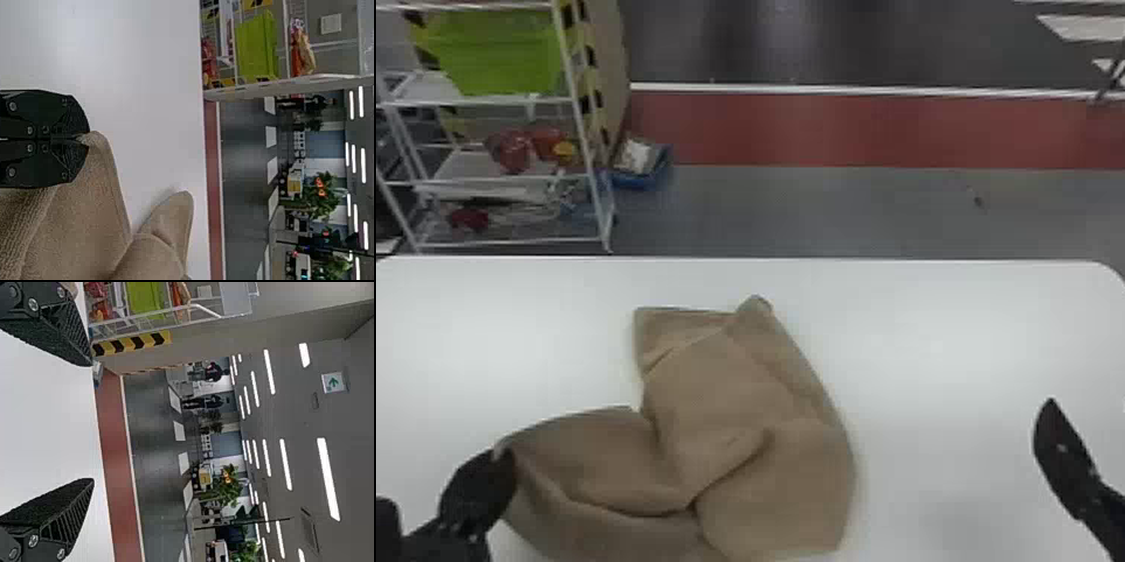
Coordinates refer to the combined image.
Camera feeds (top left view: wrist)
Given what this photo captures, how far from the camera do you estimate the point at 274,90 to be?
2421 millimetres

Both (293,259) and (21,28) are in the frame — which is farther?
(293,259)

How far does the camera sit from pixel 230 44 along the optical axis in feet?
6.114

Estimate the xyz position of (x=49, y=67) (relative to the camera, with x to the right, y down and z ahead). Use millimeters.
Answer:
(-136, -72, 242)

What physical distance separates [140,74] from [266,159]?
20.639ft

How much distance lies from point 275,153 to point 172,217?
25.852 feet

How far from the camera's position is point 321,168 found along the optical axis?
32.987ft

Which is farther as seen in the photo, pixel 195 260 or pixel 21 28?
pixel 195 260

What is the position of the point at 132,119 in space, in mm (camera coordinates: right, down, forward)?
(-77, -29, 352)

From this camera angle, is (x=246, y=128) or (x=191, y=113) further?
(x=246, y=128)

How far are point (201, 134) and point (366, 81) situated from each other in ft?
7.264

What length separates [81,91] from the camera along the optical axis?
0.900 feet

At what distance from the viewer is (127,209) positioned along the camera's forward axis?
0.336 m

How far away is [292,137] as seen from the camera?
34.247ft

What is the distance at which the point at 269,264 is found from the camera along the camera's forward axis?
604.9 centimetres

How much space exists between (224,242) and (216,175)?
3.066ft

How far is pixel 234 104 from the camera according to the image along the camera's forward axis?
156.03 inches
